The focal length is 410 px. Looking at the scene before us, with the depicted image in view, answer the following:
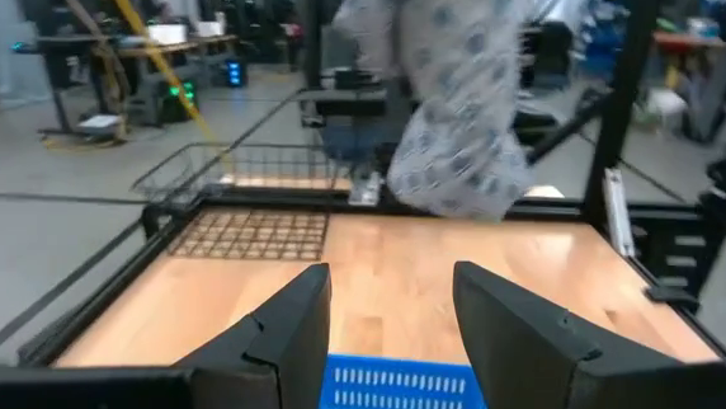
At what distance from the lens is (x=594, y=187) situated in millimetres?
722

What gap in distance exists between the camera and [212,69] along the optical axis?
5.099 metres

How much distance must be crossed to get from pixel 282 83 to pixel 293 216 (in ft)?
15.359

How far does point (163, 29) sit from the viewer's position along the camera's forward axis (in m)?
4.394

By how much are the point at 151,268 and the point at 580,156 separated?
3456 mm

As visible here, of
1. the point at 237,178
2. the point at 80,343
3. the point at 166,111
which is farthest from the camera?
the point at 166,111

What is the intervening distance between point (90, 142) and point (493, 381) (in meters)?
4.554

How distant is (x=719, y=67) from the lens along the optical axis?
3573mm

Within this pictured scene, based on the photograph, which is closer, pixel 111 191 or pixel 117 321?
pixel 117 321

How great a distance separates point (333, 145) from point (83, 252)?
173.0 centimetres

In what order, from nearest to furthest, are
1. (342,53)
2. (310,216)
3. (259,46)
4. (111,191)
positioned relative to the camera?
1. (310,216)
2. (342,53)
3. (111,191)
4. (259,46)

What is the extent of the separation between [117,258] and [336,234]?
1865 mm

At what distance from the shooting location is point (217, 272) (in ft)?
1.926

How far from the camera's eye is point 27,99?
4580 millimetres

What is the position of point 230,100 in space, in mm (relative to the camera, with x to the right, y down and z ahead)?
(-1575, -1228, 4832)

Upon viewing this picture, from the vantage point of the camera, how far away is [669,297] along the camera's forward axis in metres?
0.540

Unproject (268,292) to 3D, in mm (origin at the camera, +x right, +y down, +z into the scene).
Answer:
(-127, 118, 547)

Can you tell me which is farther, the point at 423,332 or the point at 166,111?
the point at 166,111

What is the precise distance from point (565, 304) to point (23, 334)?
6.394 feet

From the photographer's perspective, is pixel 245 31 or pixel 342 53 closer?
pixel 342 53

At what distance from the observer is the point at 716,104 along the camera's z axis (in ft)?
12.008

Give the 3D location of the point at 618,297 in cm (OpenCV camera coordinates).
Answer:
(34.1, 12.4, 55.1)

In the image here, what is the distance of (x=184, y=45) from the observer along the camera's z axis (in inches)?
181.77
